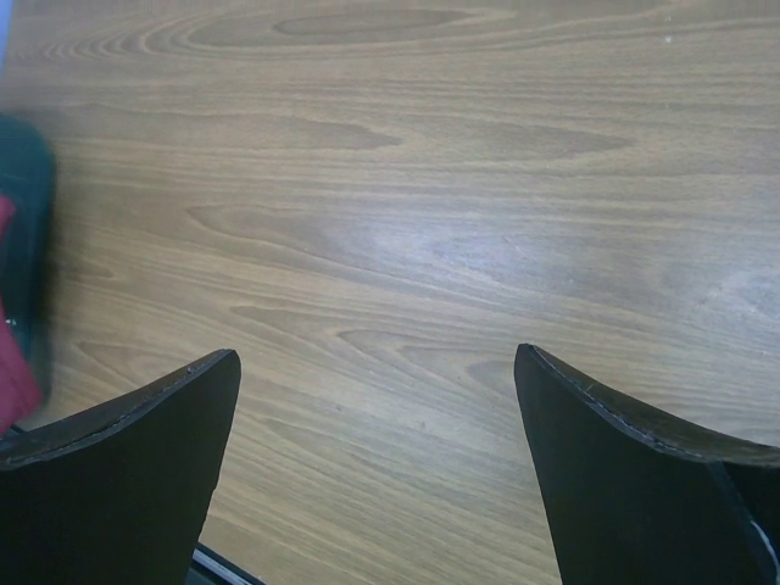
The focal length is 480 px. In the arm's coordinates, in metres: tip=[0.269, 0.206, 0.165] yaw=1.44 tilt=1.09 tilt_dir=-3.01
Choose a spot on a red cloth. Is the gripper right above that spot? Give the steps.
Red cloth: at (20, 395)
Where the gripper would land: (496, 363)
Offset right in the picture ≈ -0.430 m
Offset up in the picture ≈ -0.023 m
Picture right, in the arm's axes = (cos(yaw), sin(yaw)) = (cos(1.44), sin(1.44)) = (0.130, 0.991)
Picture up, in the arm's axes = (-sin(yaw), cos(yaw)) = (-0.991, 0.130)
Move = offset right × picture right + offset up × picture up = -0.430 × (0.130, 0.991) + (-0.023) × (-0.991, 0.130) = (-0.033, -0.429) m
Goal = tip + move = (0.269, 0.206) + (-0.033, -0.429) = (0.236, -0.223) m
Distance to move = √((-0.033)² + (-0.429)²) = 0.430 m
Lined up (within 0.02 m)? 0.430 ≥ 0.02, so no
